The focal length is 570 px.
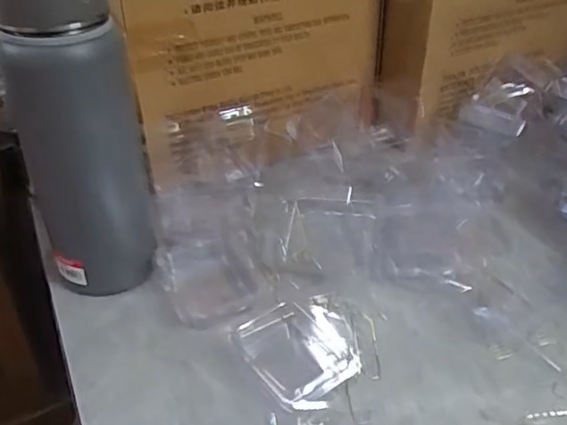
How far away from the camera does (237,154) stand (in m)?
0.59

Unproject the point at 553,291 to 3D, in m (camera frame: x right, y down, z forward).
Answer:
(0.232, 0.067, 0.477)

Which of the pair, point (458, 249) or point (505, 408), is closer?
point (505, 408)

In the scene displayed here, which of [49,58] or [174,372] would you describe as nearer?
[49,58]

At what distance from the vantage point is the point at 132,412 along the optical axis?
0.40 meters

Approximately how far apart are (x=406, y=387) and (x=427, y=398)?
0.62 inches

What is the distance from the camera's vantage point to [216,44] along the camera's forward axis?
0.54m

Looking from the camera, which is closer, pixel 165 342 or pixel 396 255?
pixel 165 342

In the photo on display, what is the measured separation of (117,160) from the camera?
44.6 centimetres

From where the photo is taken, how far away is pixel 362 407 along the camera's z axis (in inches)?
15.64

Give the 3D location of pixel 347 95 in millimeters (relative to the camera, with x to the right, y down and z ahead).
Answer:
(73, -133, 627)

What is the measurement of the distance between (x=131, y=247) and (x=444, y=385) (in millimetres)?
273

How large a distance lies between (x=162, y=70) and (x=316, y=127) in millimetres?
184

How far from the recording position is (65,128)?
0.42 meters

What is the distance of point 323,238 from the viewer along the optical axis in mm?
502

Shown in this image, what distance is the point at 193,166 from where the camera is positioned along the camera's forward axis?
0.57 m

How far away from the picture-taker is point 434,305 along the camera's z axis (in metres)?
0.47

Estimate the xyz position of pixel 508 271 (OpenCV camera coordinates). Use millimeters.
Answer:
(196, 51, 484)

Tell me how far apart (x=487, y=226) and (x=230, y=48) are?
0.30m

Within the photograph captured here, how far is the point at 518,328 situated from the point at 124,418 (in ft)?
0.99

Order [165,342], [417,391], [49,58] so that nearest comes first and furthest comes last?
[49,58], [417,391], [165,342]

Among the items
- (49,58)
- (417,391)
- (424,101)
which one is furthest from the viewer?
(424,101)

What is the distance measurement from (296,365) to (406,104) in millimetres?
335
